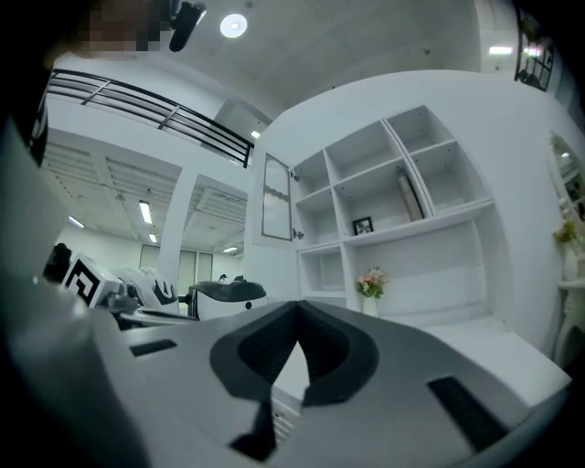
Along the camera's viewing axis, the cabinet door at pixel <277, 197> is 78.6 cm out.
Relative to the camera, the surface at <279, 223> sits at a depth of 74.7 cm.
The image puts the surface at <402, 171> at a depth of 55.9 cm.
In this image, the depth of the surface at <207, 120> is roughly 180.1 cm.
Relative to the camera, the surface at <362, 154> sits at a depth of 85.7 cm.
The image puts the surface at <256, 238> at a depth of 61.5 cm.
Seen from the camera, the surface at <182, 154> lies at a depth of 129.4 cm.
